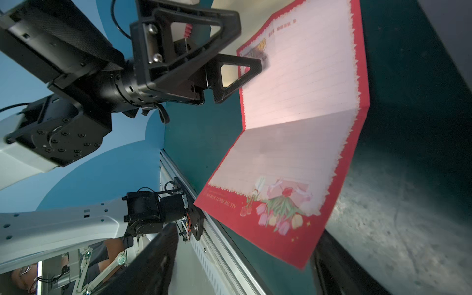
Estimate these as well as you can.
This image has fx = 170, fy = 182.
Query: How far am I from the paper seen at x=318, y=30, measured at the fingertips?
Options: 8.8 cm | 4.1 cm | 41.0 cm | 19.0 cm
Result: 19.0 cm
